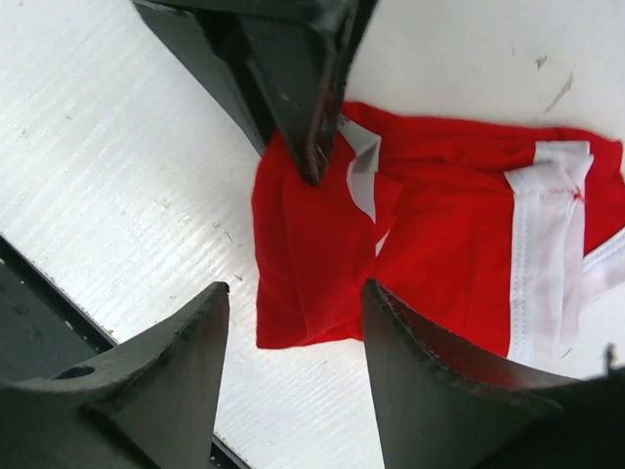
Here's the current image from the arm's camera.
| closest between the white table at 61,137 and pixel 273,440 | white table at 61,137 |
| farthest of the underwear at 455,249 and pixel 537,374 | underwear at 455,249 |
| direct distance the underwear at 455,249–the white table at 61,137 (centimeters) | 19 |
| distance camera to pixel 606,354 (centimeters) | 23 |
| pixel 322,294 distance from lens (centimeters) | 17 |
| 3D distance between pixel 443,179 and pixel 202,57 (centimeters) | 11 |
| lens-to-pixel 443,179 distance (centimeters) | 19 |
